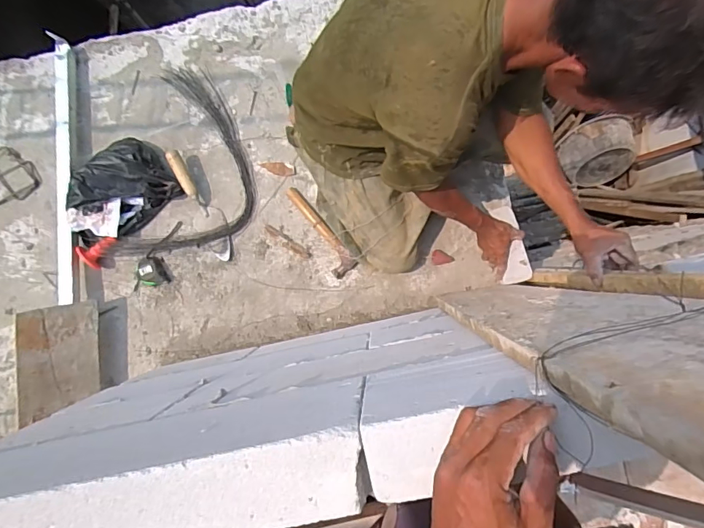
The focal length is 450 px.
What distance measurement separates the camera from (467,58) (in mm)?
618

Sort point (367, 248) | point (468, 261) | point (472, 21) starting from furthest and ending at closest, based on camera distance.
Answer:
point (468, 261), point (367, 248), point (472, 21)

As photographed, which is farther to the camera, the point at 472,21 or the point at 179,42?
the point at 179,42

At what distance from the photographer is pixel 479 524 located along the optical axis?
30.8cm

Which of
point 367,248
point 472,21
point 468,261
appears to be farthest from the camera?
point 468,261

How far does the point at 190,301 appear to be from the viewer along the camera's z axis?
124.3 cm

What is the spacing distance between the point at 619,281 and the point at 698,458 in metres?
0.633

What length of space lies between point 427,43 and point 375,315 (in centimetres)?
74.4

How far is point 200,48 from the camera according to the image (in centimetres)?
126.3

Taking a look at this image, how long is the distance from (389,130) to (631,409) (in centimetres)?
55.6

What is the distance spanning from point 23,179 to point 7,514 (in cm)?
114.2

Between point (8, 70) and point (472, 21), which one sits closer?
point (472, 21)

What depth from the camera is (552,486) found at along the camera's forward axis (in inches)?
12.80

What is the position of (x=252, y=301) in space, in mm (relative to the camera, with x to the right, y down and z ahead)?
(-270, 103, 1239)

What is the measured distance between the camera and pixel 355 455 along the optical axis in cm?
39.1

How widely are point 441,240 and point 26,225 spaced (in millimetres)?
1152

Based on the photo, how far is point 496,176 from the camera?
3.985 ft

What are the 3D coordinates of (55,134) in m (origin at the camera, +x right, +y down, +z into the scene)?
(-0.794, -0.346, 1.218)

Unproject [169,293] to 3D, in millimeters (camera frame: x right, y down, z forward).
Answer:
(-500, 82, 1244)

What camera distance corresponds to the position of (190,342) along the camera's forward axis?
1235 millimetres

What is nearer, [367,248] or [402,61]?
[402,61]

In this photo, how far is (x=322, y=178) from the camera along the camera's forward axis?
40.92 inches

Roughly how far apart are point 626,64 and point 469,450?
1.482ft
